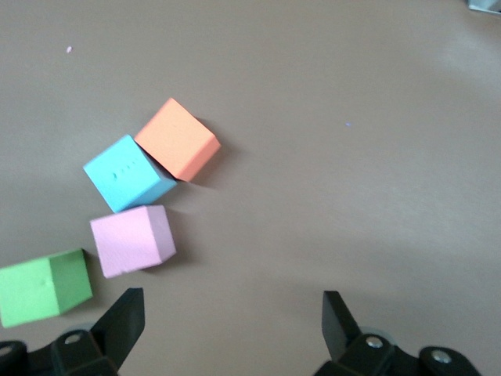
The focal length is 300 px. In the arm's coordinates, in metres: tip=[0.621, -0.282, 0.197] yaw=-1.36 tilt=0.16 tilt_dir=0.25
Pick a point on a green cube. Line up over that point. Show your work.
Green cube: pixel (42, 287)
Spot straight below the gripper: (246, 255)
Error right in the picture ≈ -0.207 m
Error up in the picture ≈ -0.022 m
Picture right, in the arm's axes = (cos(yaw), sin(yaw)) = (cos(-1.36), sin(-1.36)) = (0.209, -0.978)
Picture up, in the arm's axes = (-sin(yaw), cos(yaw)) = (0.978, 0.209)
Move = error right × picture right + error up × picture up = -0.207 × (0.209, -0.978) + (-0.022) × (0.978, 0.209) = (-0.065, 0.198) m
Target = tip + move = (0.621, -0.282) + (-0.065, 0.198) = (0.556, -0.084) m
Length of the move = √((-0.065)² + 0.198²) = 0.208 m
Lined up before the move (within 0.02 m)? 0.208 ≥ 0.02, so no
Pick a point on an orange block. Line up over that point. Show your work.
Orange block: pixel (174, 137)
Spot straight below the gripper: (246, 255)
Error right in the picture ≈ -0.069 m
Error up in the picture ≈ 0.128 m
Picture right, in the arm's axes = (cos(yaw), sin(yaw)) = (cos(-1.36), sin(-1.36)) = (0.209, -0.978)
Picture up, in the arm's axes = (-sin(yaw), cos(yaw)) = (0.978, 0.209)
Move = error right × picture right + error up × picture up = -0.069 × (0.209, -0.978) + 0.128 × (0.978, 0.209) = (0.111, 0.094) m
Target = tip + move = (0.621, -0.282) + (0.111, 0.094) = (0.732, -0.188) m
Length of the move = √(0.111² + 0.094²) = 0.145 m
Lined up before the move (within 0.02 m)? 0.145 ≥ 0.02, so no
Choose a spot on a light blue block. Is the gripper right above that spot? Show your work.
Light blue block: pixel (122, 172)
Spot straight below the gripper: (246, 255)
Error right in the picture ≈ -0.123 m
Error up in the picture ≈ 0.094 m
Picture right, in the arm's axes = (cos(yaw), sin(yaw)) = (cos(-1.36), sin(-1.36)) = (0.209, -0.978)
Picture up, in the arm's axes = (-sin(yaw), cos(yaw)) = (0.978, 0.209)
Move = error right × picture right + error up × picture up = -0.123 × (0.209, -0.978) + 0.094 × (0.978, 0.209) = (0.066, 0.140) m
Target = tip + move = (0.621, -0.282) + (0.066, 0.140) = (0.687, -0.142) m
Length of the move = √(0.066² + 0.140²) = 0.155 m
Lined up (within 0.02 m)? 0.155 ≥ 0.02, so no
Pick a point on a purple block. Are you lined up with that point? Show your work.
Purple block: pixel (133, 238)
Spot straight below the gripper: (246, 255)
Error right in the picture ≈ -0.111 m
Error up in the picture ≈ 0.027 m
Picture right, in the arm's axes = (cos(yaw), sin(yaw)) = (cos(-1.36), sin(-1.36)) = (0.209, -0.978)
Picture up, in the arm's axes = (-sin(yaw), cos(yaw)) = (0.978, 0.209)
Move = error right × picture right + error up × picture up = -0.111 × (0.209, -0.978) + 0.027 × (0.978, 0.209) = (0.003, 0.114) m
Target = tip + move = (0.621, -0.282) + (0.003, 0.114) = (0.624, -0.168) m
Length of the move = √(0.003² + 0.114²) = 0.114 m
Lined up (within 0.02 m)? 0.114 ≥ 0.02, so no
